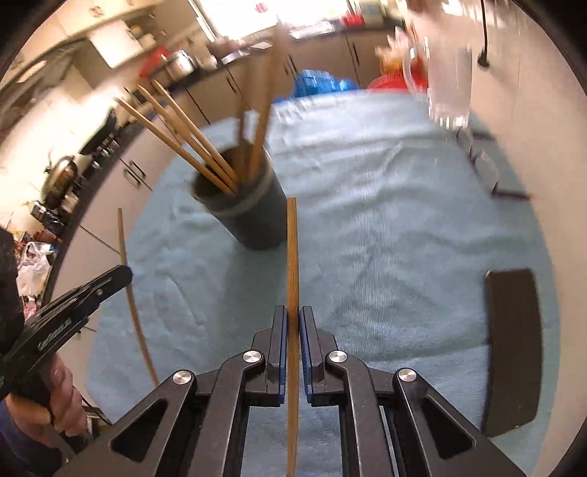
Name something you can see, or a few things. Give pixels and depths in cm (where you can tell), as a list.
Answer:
- holder (254, 216): 20.2 cm
- clear glass (447, 83)

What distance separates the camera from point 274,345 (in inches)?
3.39

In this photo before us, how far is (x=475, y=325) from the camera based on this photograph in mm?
142

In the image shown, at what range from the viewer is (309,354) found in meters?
0.082

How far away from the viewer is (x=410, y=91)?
13.19 inches

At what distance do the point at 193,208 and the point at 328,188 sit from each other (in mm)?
218

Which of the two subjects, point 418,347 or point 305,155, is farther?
point 305,155

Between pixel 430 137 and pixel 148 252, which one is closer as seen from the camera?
pixel 430 137

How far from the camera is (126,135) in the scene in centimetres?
91.5

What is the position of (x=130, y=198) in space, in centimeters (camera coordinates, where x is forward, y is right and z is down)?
(88.5, -78.3, -27.1)

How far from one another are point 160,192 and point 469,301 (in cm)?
55.3

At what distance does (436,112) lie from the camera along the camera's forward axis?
10.74 inches

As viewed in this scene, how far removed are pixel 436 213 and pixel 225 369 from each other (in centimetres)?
24.3

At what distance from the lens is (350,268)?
8.34 inches

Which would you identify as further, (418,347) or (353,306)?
(353,306)

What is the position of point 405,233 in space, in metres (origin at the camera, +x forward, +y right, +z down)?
(0.208, 0.119, -0.021)

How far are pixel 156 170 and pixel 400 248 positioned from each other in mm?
1266

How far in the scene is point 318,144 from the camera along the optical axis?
32.0 centimetres
